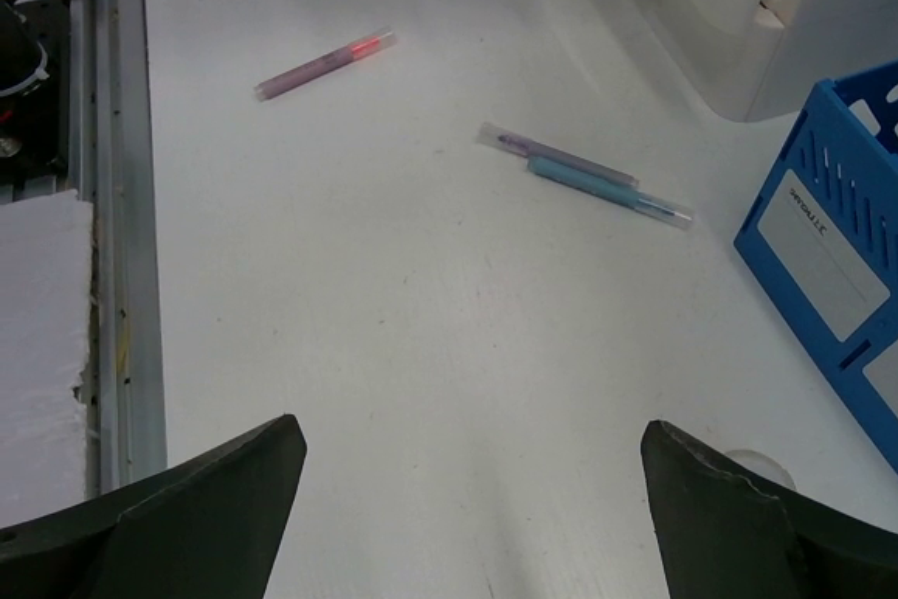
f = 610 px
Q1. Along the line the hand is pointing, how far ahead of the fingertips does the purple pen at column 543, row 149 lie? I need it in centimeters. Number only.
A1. 31

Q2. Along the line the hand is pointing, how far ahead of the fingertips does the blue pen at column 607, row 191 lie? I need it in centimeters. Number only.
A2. 27

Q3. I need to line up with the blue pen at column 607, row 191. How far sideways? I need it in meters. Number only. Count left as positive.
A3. -0.08

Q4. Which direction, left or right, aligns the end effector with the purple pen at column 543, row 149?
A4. right

